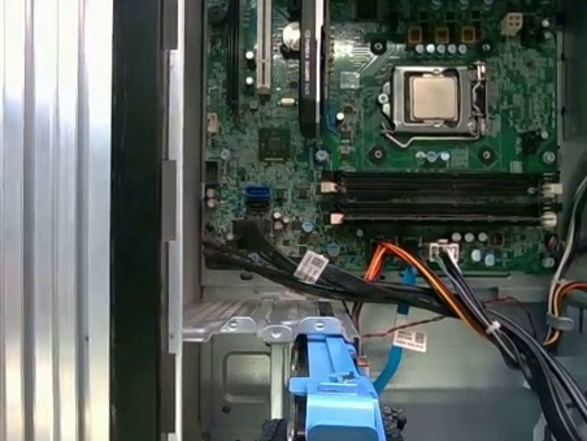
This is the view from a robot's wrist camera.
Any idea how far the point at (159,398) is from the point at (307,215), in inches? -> The segment joining the point at (159,398) and the point at (307,215) has a length of 7.2 inches.
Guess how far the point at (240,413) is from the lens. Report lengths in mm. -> The point at (240,413) appears at a camera distance of 363 millimeters.
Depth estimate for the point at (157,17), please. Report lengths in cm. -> The point at (157,17) is at a depth of 20.1 centimeters.
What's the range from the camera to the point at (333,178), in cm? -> The point at (333,178) appears at a camera distance of 34.0 centimeters.
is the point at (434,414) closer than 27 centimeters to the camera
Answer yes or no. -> no
